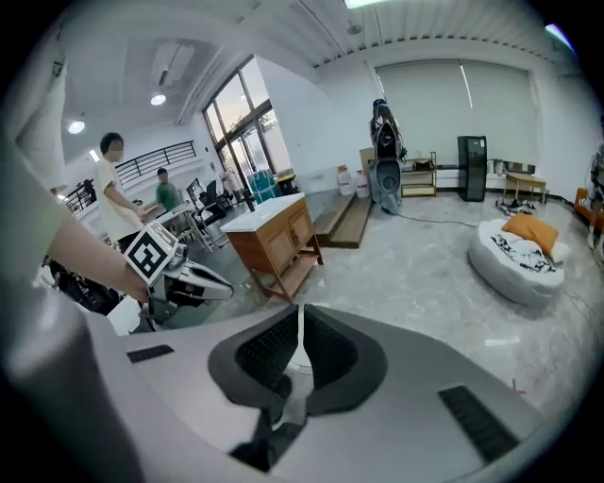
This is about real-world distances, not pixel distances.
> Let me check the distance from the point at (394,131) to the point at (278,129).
3.13 metres
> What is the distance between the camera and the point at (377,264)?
1.25 metres
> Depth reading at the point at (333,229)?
1.76 metres
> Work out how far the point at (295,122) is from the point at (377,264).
3.43 metres
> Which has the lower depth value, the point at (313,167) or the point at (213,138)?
the point at (313,167)
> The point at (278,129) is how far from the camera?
3.37 metres
